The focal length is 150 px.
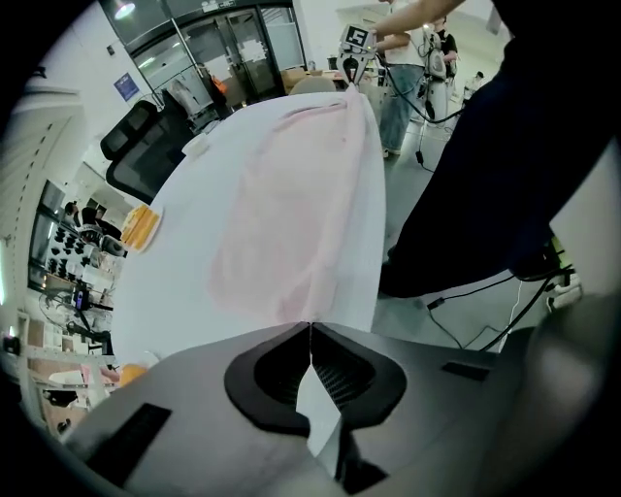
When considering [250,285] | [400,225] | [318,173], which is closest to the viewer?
[250,285]

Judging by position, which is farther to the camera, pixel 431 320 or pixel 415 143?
pixel 415 143

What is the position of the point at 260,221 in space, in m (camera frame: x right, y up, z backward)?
(-0.075, 0.041, -0.213)

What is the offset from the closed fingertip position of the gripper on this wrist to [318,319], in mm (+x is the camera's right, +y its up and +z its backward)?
(2, -25, -41)

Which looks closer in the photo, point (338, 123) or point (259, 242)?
point (259, 242)

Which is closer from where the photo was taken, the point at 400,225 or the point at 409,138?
the point at 400,225

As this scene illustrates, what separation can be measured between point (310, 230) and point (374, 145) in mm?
221

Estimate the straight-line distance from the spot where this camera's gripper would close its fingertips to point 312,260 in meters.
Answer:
0.076

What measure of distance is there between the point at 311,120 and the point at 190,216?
38.4 centimetres

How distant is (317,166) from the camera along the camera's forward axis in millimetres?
234

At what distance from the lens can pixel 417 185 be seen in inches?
42.24

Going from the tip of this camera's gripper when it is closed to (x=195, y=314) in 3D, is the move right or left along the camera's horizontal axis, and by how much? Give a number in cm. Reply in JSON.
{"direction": "left", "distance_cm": 17.9}

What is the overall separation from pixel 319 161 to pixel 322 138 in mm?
89

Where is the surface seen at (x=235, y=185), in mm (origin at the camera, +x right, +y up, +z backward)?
(-148, 126, -260)

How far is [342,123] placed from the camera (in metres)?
0.289

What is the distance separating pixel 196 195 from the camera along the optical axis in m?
0.280

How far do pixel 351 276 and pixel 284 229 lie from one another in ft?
0.354

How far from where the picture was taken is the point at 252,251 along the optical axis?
0.196 meters

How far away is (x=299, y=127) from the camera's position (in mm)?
312

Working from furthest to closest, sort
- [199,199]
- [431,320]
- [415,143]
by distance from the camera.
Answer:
[415,143] → [431,320] → [199,199]

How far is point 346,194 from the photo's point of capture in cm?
19.9

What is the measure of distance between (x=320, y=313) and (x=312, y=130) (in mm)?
381

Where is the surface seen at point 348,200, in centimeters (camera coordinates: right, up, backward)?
(5.5, 6.8, -19.7)

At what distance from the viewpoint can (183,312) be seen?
0.178 meters

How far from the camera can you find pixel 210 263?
202mm

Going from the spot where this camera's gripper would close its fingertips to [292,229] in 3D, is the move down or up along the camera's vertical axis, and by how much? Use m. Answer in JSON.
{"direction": "up", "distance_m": 0.080}

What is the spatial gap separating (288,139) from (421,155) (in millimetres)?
1759
